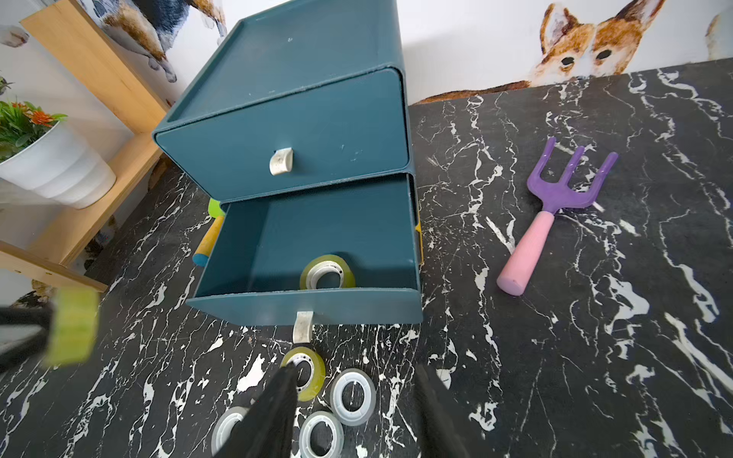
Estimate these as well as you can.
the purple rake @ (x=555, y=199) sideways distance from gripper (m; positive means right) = 0.238
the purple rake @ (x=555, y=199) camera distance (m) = 0.307
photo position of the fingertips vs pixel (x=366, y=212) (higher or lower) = lower
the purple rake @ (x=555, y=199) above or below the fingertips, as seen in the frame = above
